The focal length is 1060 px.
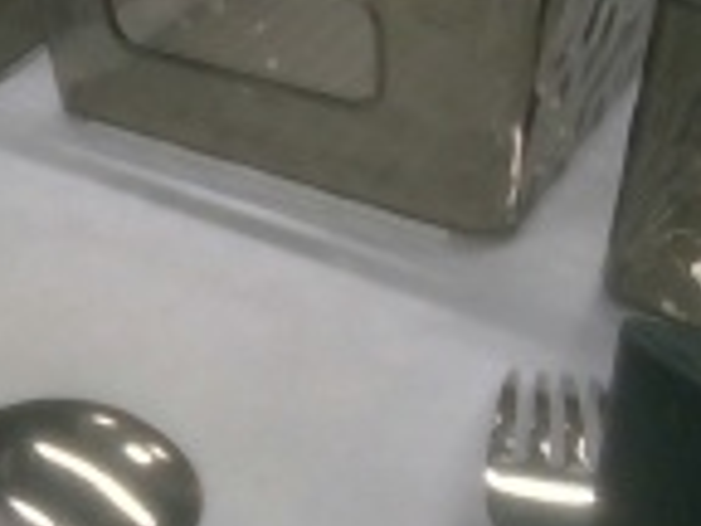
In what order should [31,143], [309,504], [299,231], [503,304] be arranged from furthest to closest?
[31,143] → [299,231] → [503,304] → [309,504]

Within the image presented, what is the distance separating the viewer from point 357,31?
25.8 centimetres

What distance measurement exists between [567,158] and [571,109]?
0.056 feet

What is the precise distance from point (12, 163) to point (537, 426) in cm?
17.7

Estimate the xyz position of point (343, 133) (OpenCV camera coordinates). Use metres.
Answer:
(-0.003, -0.033, 0.275)

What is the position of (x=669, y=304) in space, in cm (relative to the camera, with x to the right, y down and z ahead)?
(6.7, 0.9, 24.6)

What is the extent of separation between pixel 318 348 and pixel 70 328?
61 millimetres

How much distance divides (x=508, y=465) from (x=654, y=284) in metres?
0.064

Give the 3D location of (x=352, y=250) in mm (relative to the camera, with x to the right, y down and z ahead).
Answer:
(0, -3, 275)

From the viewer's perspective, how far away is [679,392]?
97mm

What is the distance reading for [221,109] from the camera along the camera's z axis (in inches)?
11.47

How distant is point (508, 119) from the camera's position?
251 mm

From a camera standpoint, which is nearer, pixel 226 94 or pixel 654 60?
pixel 654 60

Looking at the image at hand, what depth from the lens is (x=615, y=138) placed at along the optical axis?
1.012ft

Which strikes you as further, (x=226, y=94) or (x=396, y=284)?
(x=226, y=94)

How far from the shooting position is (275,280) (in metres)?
0.268

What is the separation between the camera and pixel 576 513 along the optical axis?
19.8cm

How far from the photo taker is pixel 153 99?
30.3cm

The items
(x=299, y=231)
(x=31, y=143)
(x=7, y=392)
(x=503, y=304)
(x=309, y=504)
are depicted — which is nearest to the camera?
(x=309, y=504)

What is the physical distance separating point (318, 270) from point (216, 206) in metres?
0.039

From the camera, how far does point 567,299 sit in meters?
0.261

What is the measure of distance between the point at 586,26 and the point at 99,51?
0.433ft

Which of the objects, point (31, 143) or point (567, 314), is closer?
point (567, 314)
